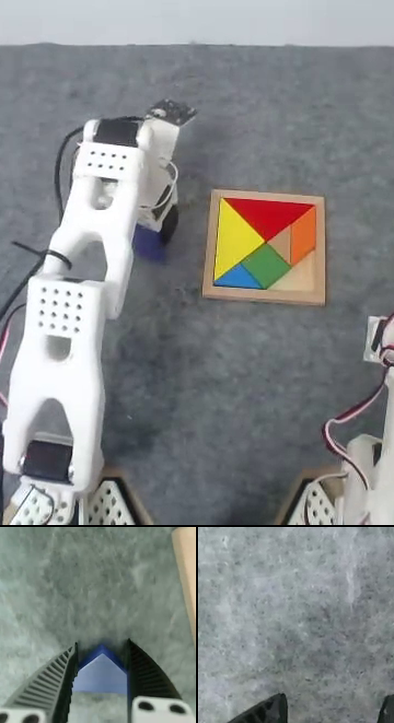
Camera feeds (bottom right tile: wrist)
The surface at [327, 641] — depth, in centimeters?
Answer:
13.5
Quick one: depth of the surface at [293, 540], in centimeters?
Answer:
13.5
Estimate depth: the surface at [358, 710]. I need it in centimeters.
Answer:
13.5
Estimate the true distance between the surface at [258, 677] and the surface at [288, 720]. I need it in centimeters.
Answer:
1.9
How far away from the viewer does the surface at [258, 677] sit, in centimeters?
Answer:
13.5
